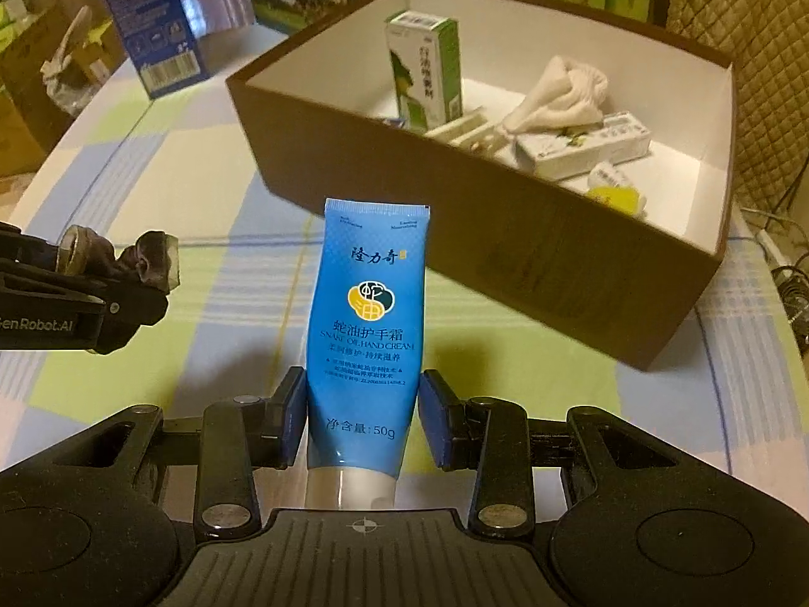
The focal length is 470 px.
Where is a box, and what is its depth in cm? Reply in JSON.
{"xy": [523, 235], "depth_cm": 24.7}
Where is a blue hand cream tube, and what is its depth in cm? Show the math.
Position in the image: (368, 317)
Endpoints: (306, 352), (421, 361)
Size in pixels = √((421 − 306)² + (361 − 352)²) = 115 px
Actual size ≈ 3.6 cm
Distance = focal length × actual size ÷ size in pixels = 470 × 3.6 ÷ 115 = 14.7 cm
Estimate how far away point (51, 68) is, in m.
0.95
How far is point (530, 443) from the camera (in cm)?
8.4
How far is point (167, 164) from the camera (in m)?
0.47
